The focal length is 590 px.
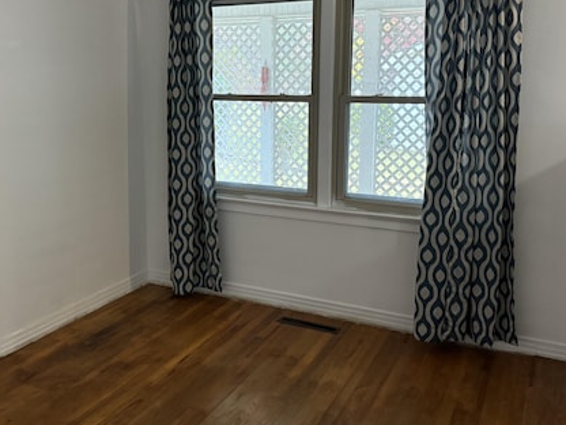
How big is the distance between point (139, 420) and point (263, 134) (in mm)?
1914

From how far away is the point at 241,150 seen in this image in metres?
3.92

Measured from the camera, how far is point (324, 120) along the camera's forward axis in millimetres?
3556

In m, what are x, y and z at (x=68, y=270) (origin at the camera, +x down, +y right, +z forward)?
(0.36, -1.32, 3.60)

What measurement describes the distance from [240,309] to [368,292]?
0.83 metres

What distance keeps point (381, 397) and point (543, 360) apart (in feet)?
3.25

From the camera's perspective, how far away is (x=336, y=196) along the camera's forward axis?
145 inches

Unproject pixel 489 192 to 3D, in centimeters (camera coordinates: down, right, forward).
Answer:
(-11, 106, 312)

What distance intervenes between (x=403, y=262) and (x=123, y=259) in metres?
1.89

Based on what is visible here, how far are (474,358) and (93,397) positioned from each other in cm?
197

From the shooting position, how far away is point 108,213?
389 cm

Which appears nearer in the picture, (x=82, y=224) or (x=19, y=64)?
(x=19, y=64)

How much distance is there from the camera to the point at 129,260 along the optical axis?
4.14 m

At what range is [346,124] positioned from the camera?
11.7 ft

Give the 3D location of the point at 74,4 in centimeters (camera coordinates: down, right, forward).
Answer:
(-123, -124, 336)

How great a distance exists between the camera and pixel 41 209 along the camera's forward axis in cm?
335

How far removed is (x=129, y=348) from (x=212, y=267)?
84 cm

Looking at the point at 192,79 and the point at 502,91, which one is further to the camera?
the point at 192,79

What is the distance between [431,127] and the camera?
319 cm

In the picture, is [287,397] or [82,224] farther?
[82,224]

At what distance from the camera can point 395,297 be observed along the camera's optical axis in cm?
359
